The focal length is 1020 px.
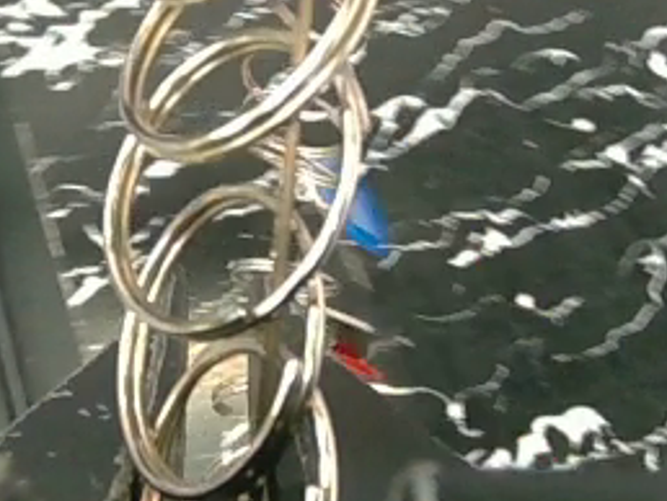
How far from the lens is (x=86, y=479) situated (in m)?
0.076

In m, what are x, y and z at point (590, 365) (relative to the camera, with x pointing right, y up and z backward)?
(0.108, -0.048, -0.450)

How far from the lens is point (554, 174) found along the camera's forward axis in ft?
1.569

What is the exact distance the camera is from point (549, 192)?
476 millimetres

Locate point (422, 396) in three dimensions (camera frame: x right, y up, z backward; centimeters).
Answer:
(3.8, -6.3, -45.3)

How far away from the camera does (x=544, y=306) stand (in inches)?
18.08

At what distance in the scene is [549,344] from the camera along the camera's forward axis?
1.491ft

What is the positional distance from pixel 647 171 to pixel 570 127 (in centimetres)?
4.0

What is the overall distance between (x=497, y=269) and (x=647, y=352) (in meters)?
0.071

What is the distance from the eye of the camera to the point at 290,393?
0.099 metres

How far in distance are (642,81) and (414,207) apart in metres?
0.123

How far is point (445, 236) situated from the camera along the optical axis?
1.558ft

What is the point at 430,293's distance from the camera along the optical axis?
1.533 feet

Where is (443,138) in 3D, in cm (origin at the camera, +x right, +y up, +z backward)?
(5.2, 5.4, -49.0)

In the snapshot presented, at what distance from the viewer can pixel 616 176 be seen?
0.474m
